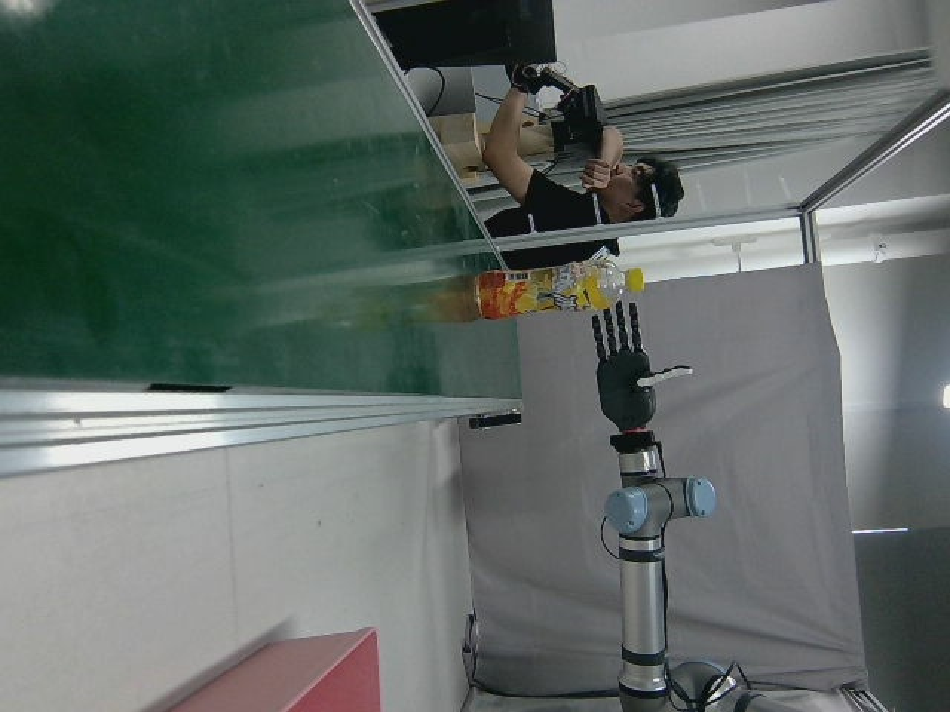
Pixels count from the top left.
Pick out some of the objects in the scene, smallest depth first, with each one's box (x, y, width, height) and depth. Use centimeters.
red box: [172, 629, 209, 83]; 65.0 cm
grey curtain: [462, 266, 405, 430]; 164.4 cm
grey curtain: [469, 50, 471, 165]; 280.0 cm

